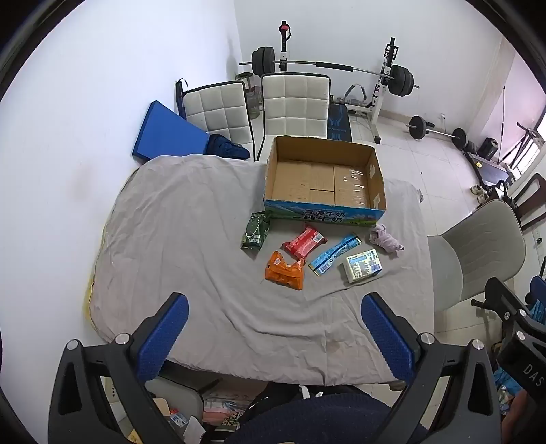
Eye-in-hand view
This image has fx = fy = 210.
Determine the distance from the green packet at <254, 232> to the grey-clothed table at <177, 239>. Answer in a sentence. I'd say 25.2 cm.
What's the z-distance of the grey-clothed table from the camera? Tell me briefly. 60.7 cm from the camera.
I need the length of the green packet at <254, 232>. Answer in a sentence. It comes to about 11.1 cm.
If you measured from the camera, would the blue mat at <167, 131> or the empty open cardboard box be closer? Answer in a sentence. That would be the empty open cardboard box.
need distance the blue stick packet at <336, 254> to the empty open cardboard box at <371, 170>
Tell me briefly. Best guess: 31.1 cm.
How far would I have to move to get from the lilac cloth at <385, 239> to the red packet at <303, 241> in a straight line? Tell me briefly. roughly 24.1 cm
